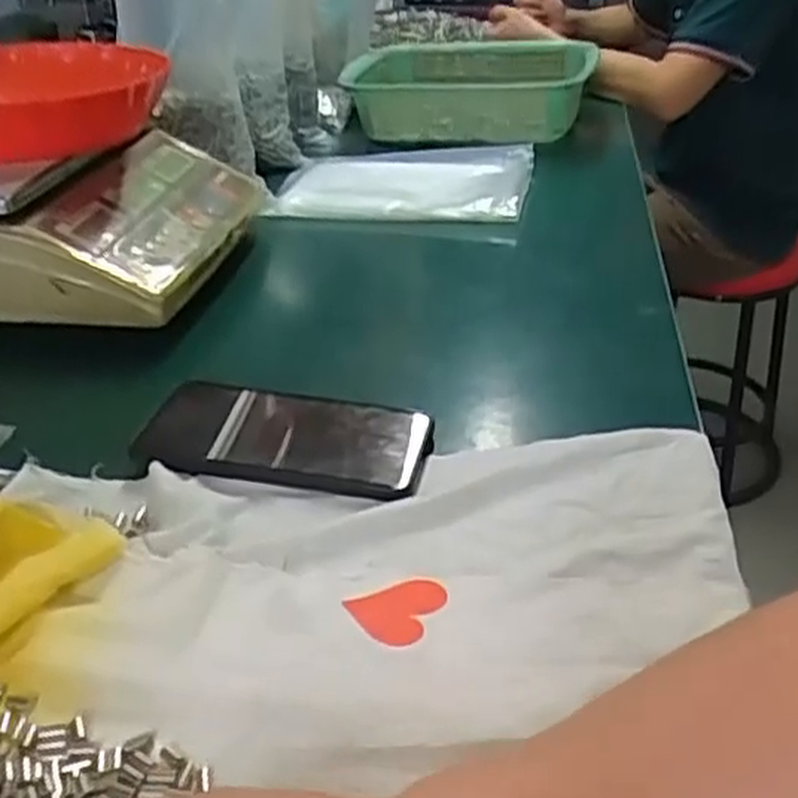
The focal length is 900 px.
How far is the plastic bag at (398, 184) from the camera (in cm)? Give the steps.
Edges: (281, 184), (531, 182)
Actual size ≈ 25.5 cm
Size in the image = sqrt((531 - 281)^2 + (184 - 182)^2) = 250 px
Distance = focal length * actual size / size in the image = 900 * 25.5 / 250 = 91.8 cm
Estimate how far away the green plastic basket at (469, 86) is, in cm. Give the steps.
Edges: (339, 85), (586, 85)
Actual size ≈ 29.4 cm
Size in the image = 586 - 339 = 247 px
Distance = focal length * actual size / size in the image = 900 * 29.4 / 247 = 107.1 cm
